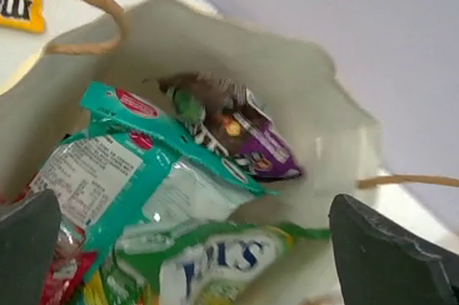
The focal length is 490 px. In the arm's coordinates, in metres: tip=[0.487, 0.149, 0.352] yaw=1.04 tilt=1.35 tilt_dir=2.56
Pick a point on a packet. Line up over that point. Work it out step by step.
Packet: pixel (168, 284)
Where the gripper would land: (156, 271)
Offset right in the image ≈ 0.006 m
Offset up in the image ≈ -0.006 m
Image right, in the arm's axes = (cos(yaw), sin(yaw)) = (cos(1.04), sin(1.04)) = (0.506, 0.862)
Image up, in the arm's axes = (-sin(yaw), cos(yaw)) = (-0.862, 0.506)
Move = offset right · image right + offset up · image up = 0.006 · (0.506, 0.862) + (-0.006) · (-0.862, 0.506) = (0.008, 0.002) m
New position = tip + move = (0.487, 0.149) + (0.008, 0.002) = (0.495, 0.151) m
Length of the move = √(0.008² + 0.002²) = 0.008 m
Already lined up (within 0.02 m)? 0.008 < 0.02, so yes
